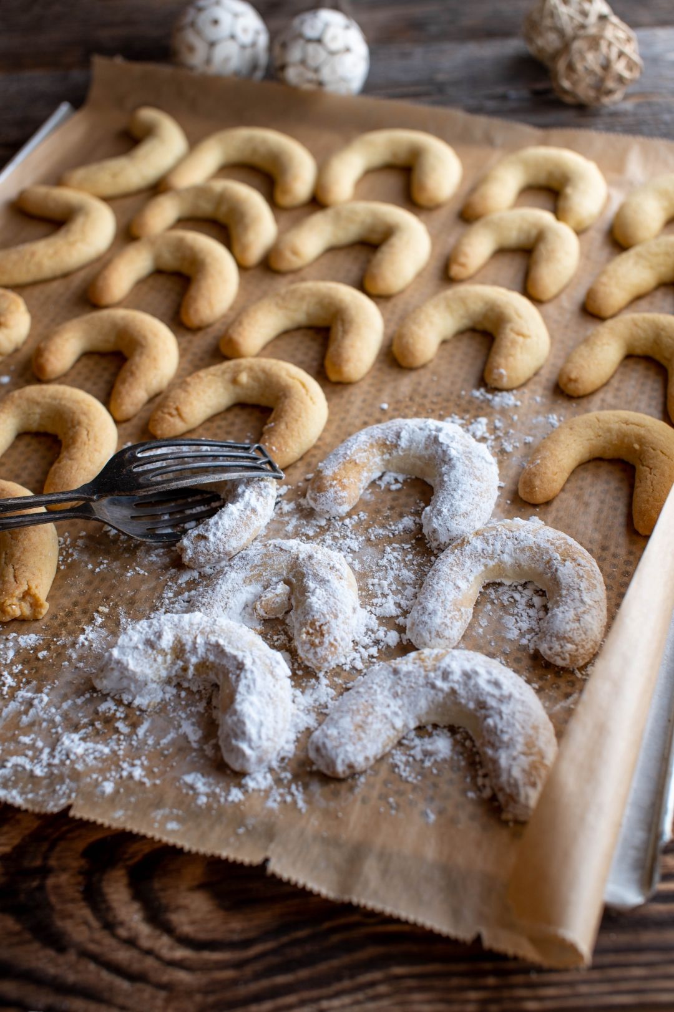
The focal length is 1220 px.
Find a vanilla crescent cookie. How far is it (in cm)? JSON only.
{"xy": [444, 704], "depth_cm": 34.4}
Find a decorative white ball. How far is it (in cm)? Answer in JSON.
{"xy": [322, 53], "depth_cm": 52.3}
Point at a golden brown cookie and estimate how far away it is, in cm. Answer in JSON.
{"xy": [249, 389], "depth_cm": 43.2}
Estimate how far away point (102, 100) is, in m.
0.56
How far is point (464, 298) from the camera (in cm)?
44.7
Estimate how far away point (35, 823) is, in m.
0.34
